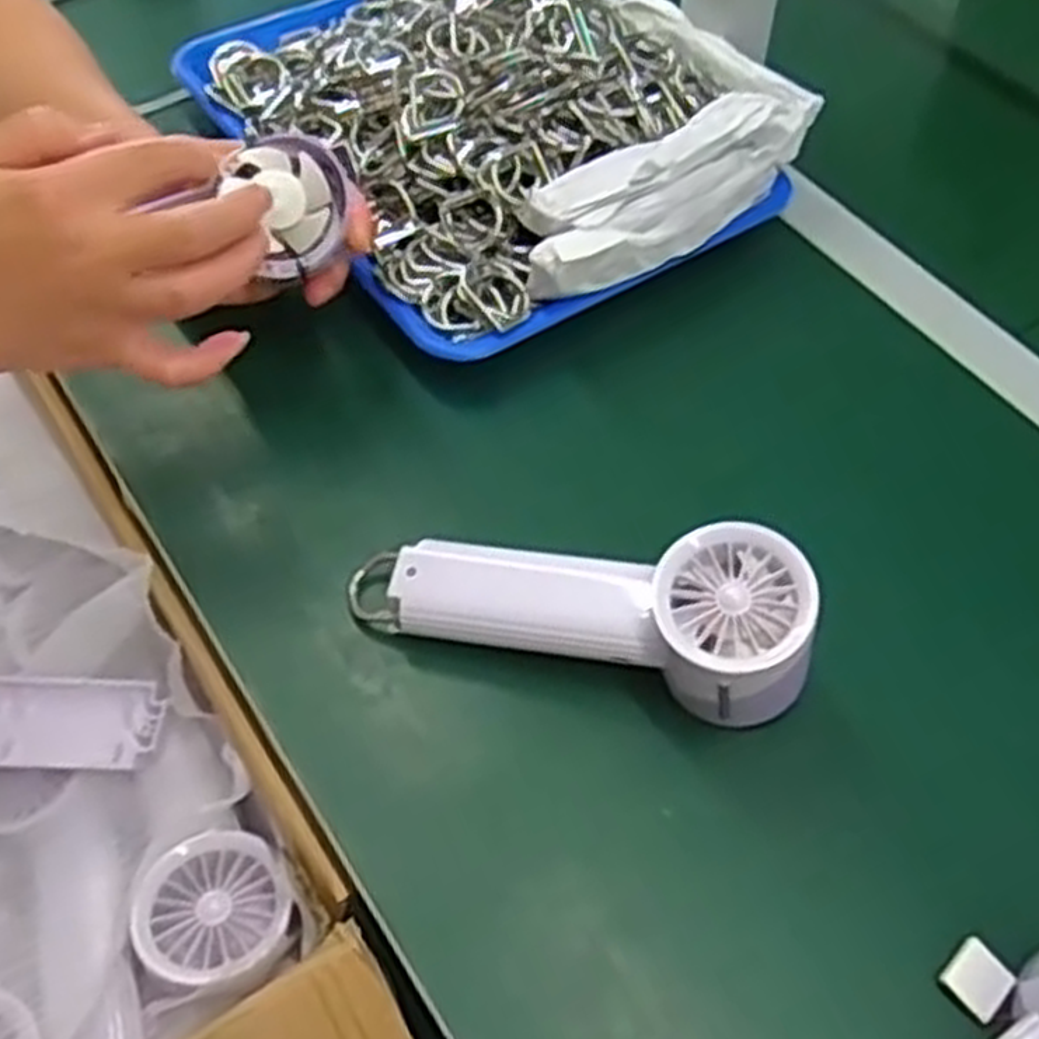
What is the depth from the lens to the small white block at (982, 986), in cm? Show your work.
Edges: (952, 955), (1003, 1008)
Physical size parallel to the image plane: about 2.6 cm
Size in the image = sqrt((1003 - 952)^2 + (1008 - 955)^2) = 74 px
Focal length: about 1100 px
Distance from the camera = focal length * physical size / size in the image = 1100 * 2.6 / 74 = 38.6 cm
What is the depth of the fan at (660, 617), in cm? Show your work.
Edges: (357, 569), (801, 693)
Physical size parallel to the image plane: about 18.9 cm
Size in the image = sqrt((801 - 357)^2 + (693 - 569)^2) = 461 px
Distance from the camera = focal length * physical size / size in the image = 1100 * 18.9 / 461 = 45.1 cm
